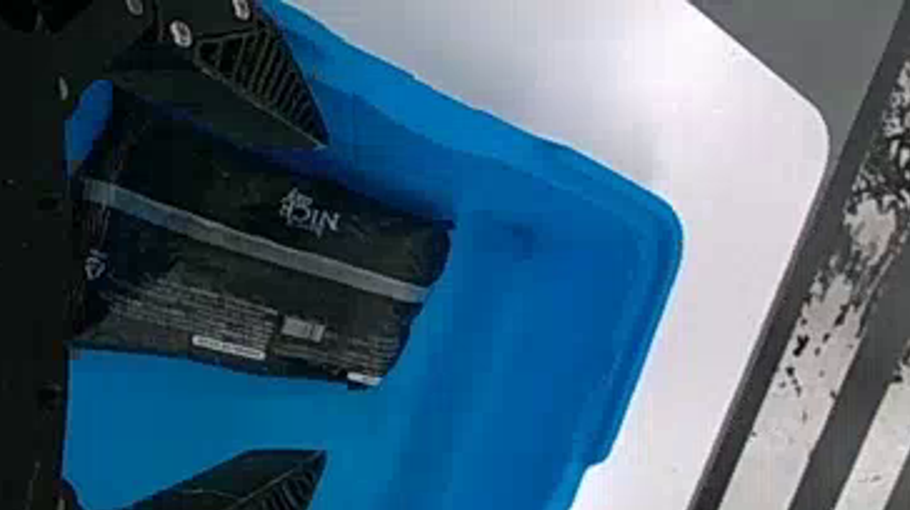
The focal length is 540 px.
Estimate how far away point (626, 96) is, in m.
0.295
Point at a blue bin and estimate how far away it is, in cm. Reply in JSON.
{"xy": [466, 446], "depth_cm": 28.5}
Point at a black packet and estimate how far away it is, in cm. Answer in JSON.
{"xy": [263, 276], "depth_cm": 19.4}
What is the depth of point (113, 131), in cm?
17.3
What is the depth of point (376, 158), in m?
0.214
